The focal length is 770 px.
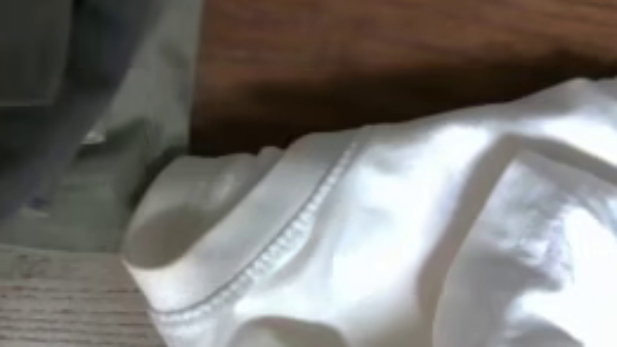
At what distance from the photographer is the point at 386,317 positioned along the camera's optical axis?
8.78 inches

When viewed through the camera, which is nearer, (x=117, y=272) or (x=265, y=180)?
(x=265, y=180)

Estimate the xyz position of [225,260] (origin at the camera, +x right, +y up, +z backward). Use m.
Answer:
(-0.022, -0.023, -0.202)

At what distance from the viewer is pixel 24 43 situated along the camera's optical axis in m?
0.132

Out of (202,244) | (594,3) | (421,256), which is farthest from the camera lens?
(594,3)

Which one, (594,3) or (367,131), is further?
(594,3)

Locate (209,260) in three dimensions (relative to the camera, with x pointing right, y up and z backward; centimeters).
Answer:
(-2.7, -2.3, -20.0)

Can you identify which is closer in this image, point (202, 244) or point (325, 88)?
point (202, 244)

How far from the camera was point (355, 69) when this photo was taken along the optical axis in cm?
23.7

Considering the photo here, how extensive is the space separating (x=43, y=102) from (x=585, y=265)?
14.6 cm

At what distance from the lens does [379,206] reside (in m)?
0.215

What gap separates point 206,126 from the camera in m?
0.230

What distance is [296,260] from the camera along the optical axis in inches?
8.26

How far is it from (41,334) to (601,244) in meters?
0.164

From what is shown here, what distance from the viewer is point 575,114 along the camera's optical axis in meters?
0.229

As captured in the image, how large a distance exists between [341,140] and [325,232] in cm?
2.6

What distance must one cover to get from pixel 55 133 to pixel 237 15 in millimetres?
94

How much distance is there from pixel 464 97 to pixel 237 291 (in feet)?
0.317

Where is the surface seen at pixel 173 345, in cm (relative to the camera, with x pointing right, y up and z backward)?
(-3.7, -4.7, -20.4)

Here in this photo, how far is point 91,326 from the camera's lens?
0.770 ft

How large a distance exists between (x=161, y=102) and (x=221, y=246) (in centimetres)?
4.4

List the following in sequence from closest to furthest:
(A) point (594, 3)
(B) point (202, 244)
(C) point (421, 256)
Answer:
(B) point (202, 244) → (C) point (421, 256) → (A) point (594, 3)

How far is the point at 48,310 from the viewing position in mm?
230
